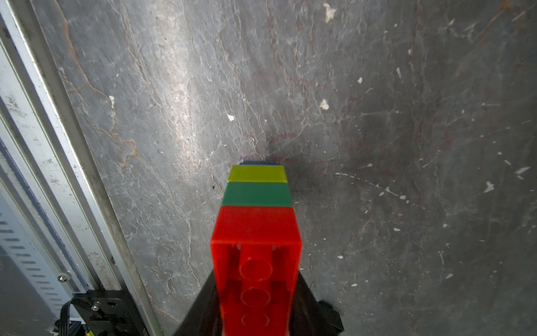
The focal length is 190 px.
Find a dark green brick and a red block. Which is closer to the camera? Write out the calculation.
Dark green brick: pixel (245, 194), depth ≈ 8.4 cm
Red block: pixel (256, 243), depth ≈ 6.2 cm
Compare the depths: 6.2 < 8.4
Closer to the camera: red block
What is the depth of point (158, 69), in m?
0.131
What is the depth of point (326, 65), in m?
0.127
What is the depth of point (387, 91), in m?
0.133
